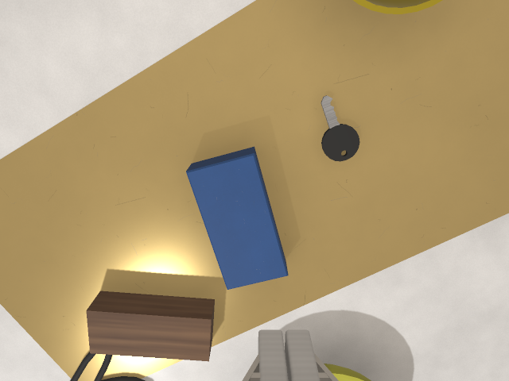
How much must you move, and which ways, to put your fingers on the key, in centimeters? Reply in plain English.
The TCP reaches the key after a tool-frame translation of 4.7 centimeters right, 4.1 centimeters up and 13.7 centimeters forward.
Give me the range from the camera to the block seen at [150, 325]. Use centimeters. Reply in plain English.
In camera coordinates, the block seen at [150, 325] has a depth of 24.6 centimeters.
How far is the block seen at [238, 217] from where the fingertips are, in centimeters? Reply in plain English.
Distance from the fingertips to the block seen at [238, 217]: 12.1 centimeters.
